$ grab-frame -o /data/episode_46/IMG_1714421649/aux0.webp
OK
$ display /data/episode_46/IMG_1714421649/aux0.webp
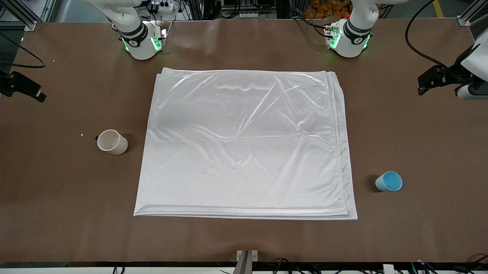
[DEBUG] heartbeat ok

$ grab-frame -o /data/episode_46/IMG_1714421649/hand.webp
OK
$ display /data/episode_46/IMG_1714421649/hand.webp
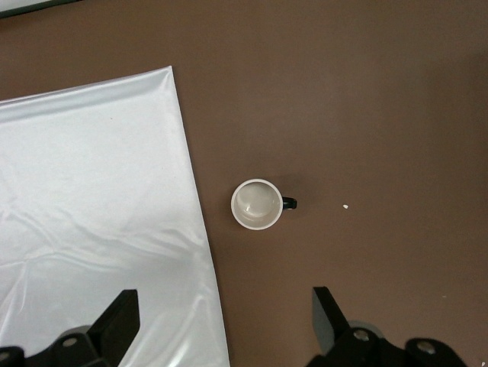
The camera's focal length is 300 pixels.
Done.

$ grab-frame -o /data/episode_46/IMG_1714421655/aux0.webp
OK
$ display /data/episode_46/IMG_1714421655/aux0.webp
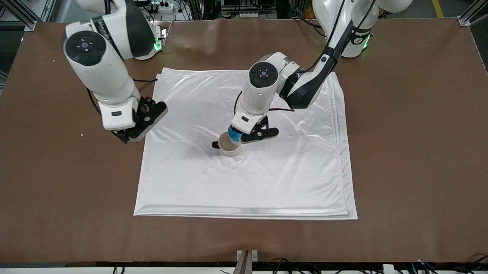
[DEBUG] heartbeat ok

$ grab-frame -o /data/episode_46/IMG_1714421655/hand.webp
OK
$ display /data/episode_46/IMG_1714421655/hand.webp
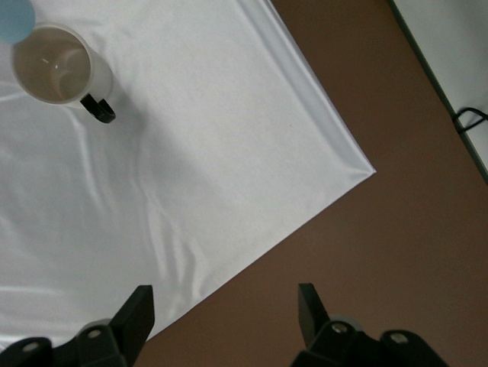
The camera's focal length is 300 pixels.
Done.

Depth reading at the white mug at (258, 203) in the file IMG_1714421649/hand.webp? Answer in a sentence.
The white mug at (258, 203) in the file IMG_1714421649/hand.webp lies at roughly 0.626 metres from the camera.
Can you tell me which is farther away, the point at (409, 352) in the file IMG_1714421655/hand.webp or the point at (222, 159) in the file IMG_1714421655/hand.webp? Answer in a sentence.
In terms of distance to the camera, between the point at (409, 352) in the file IMG_1714421655/hand.webp and the point at (222, 159) in the file IMG_1714421655/hand.webp the larger belongs to the point at (222, 159) in the file IMG_1714421655/hand.webp.
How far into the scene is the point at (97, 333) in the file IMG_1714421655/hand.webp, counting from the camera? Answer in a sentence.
The distance between the lens and the point at (97, 333) in the file IMG_1714421655/hand.webp is 0.108 metres.
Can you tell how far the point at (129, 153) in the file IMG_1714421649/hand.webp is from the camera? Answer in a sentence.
The point at (129, 153) in the file IMG_1714421649/hand.webp sits 0.625 metres from the camera.
